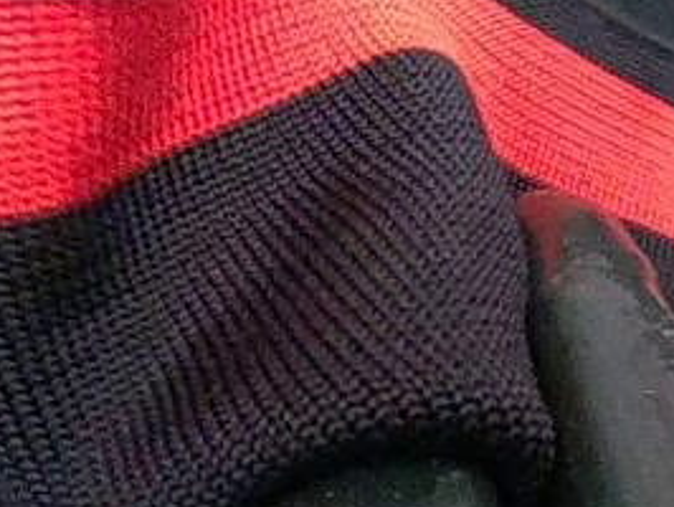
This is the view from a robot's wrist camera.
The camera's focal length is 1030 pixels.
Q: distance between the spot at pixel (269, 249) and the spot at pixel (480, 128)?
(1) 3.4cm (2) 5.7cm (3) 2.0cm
3
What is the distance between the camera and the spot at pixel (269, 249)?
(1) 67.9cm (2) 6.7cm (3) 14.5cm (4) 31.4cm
2
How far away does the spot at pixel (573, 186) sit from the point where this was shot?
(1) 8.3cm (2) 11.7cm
2
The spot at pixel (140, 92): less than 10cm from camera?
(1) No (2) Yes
2
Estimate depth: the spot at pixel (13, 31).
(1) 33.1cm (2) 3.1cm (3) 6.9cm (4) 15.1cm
3
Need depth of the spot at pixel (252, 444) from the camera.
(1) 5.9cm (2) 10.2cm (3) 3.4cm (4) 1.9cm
1
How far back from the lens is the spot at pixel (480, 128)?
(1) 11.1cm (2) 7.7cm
2
